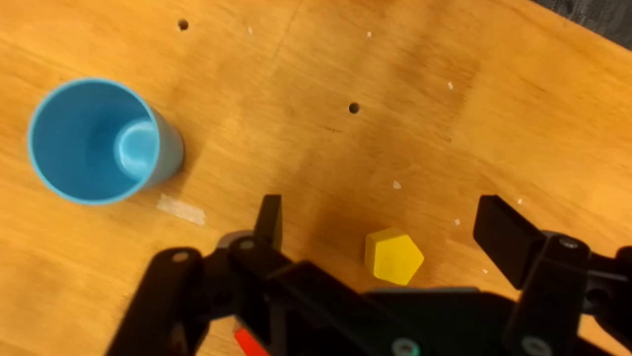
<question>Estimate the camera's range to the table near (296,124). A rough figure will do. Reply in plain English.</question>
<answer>The depth of the table near (296,124) is 13 in.</answer>
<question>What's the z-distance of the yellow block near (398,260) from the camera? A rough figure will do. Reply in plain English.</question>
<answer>The camera's distance to the yellow block near (398,260) comes out to 11 in.</answer>
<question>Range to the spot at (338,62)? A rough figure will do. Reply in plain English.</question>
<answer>The scene depth at the spot at (338,62) is 13 in.</answer>
